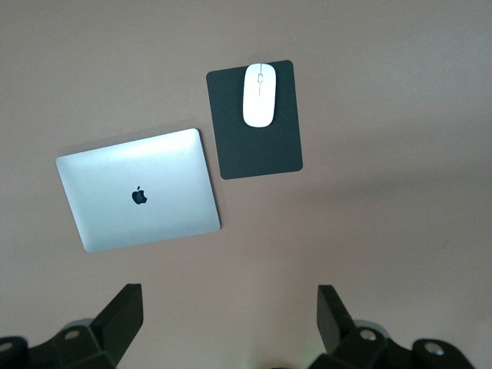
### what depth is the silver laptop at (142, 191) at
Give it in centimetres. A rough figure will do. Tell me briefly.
61 centimetres from the camera.

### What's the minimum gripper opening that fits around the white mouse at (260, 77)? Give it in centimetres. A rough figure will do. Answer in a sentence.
That'd be about 6 centimetres.

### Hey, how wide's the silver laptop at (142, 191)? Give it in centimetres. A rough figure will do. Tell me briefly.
Approximately 21 centimetres.

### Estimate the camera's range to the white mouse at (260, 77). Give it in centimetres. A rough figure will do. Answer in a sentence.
The depth is 54 centimetres.

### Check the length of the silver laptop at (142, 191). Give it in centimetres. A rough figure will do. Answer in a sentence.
It measures roughly 30 centimetres.

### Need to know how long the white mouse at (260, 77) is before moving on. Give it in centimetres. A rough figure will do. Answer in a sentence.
I'd put the white mouse at (260, 77) at 11 centimetres.

